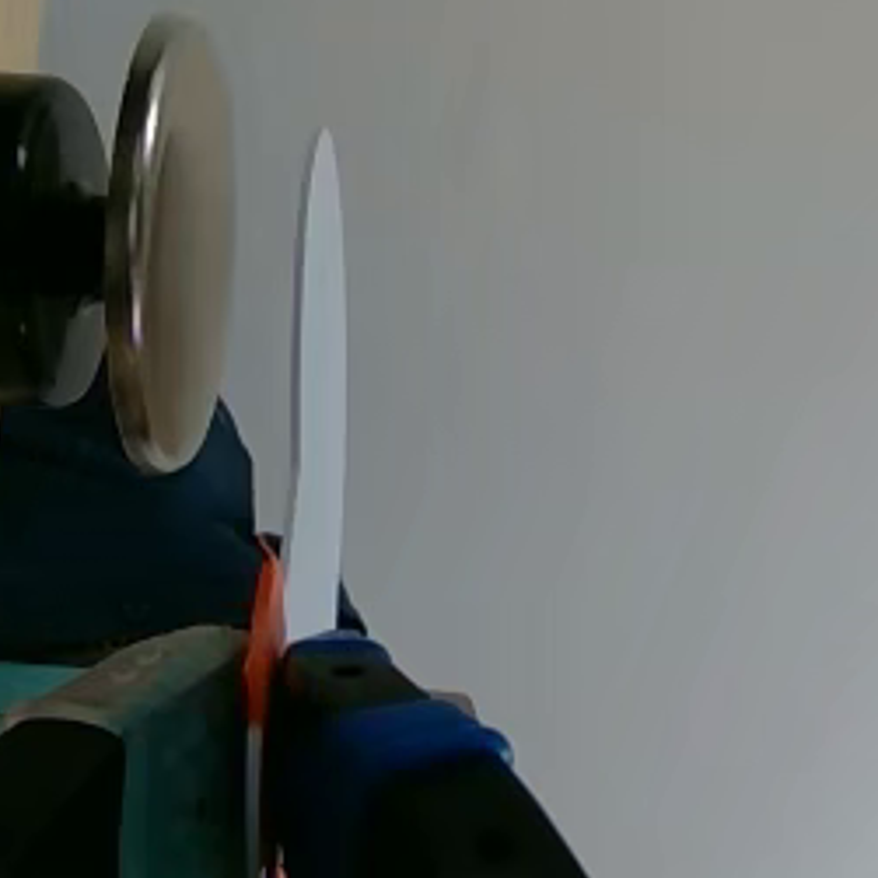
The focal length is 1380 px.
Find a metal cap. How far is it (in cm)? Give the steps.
Position in the image: (169, 239)
Edges: (169, 19), (169, 470)
Apparent size = 470 - 19 = 451 px
Physical size ~ 4.6 cm
Distance from the camera = focal length * physical size / apparent size = 1380 * 4.6 / 451 = 14.1 cm
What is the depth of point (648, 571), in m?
1.10
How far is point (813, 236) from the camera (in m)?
0.97
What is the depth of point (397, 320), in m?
1.02
